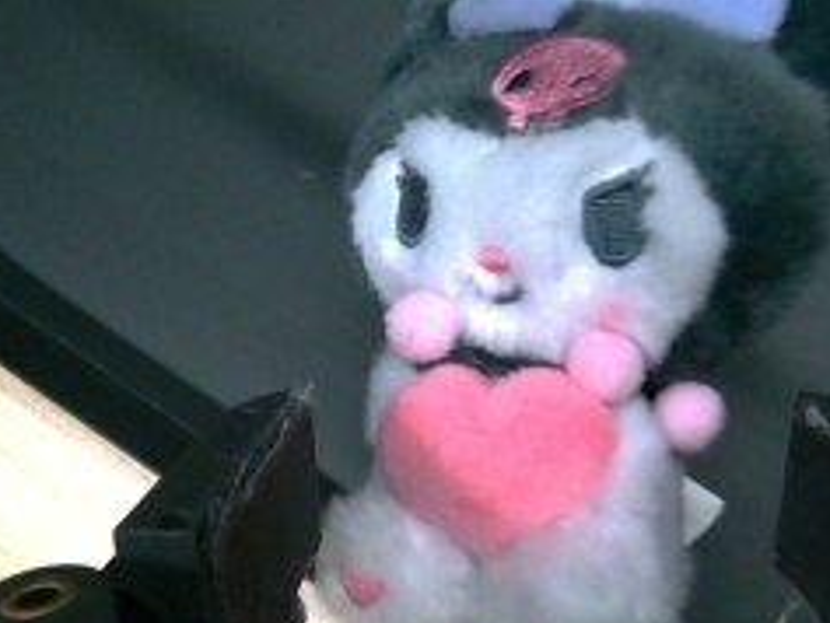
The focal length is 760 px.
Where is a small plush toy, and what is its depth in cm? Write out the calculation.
Location: (534, 348)
Edges: (352, 203), (728, 357)
Span in pixels = sqrt((728 - 352)^2 + (357 - 203)^2) = 406 px
Actual span ≈ 6.0 cm
Depth = focal length * actual span / span in pixels = 760 * 6.0 / 406 = 11.2 cm
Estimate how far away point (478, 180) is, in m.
0.104
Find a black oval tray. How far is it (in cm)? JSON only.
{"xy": [8, 176], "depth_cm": 16.0}
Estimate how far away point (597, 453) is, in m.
0.099
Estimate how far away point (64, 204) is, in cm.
15.9
